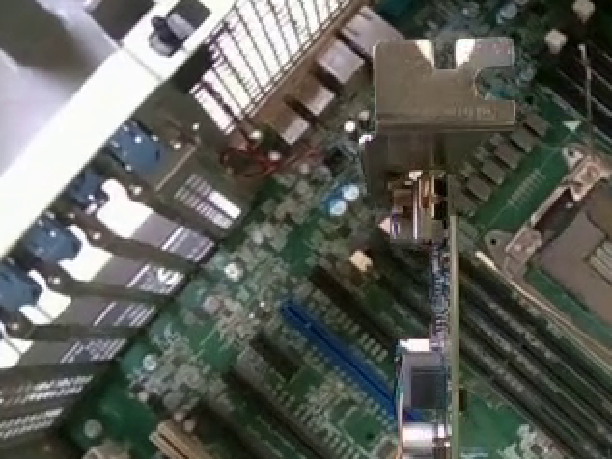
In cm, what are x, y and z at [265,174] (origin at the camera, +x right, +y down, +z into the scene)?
(-1.9, -2.6, 36.3)

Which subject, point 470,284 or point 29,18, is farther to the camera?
point 29,18

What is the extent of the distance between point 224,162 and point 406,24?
11.9 centimetres

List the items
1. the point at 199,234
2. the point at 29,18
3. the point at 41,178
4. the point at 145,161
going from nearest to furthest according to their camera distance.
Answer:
the point at 41,178 → the point at 145,161 → the point at 199,234 → the point at 29,18

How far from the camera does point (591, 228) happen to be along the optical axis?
346 millimetres

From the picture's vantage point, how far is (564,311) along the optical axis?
0.34 meters

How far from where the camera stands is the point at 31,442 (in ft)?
1.14

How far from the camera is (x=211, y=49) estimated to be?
0.24 m

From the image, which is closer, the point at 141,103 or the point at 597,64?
the point at 141,103

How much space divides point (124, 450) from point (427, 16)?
255mm

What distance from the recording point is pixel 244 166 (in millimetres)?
343

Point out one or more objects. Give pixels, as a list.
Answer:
- metal bracket [439,99]

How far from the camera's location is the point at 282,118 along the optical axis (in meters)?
0.36

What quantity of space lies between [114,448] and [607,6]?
0.31 meters

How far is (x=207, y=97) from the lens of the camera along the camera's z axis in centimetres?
29.5

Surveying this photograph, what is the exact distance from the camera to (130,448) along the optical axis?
1.184ft

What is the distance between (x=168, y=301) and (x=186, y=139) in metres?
0.13

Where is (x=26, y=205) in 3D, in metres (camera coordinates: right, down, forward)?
(-0.079, -0.007, 0.221)
